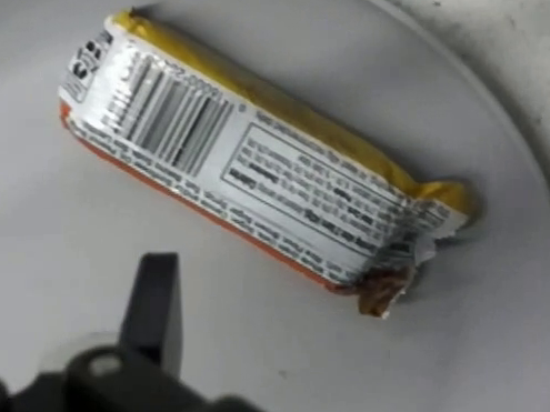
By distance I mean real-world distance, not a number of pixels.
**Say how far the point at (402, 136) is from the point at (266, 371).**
3.8 inches

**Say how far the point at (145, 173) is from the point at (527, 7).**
4.8 inches

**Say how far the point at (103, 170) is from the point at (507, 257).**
5.2 inches

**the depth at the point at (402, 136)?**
9.8 inches

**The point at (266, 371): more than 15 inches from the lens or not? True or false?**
false

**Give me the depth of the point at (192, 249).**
10.7 inches

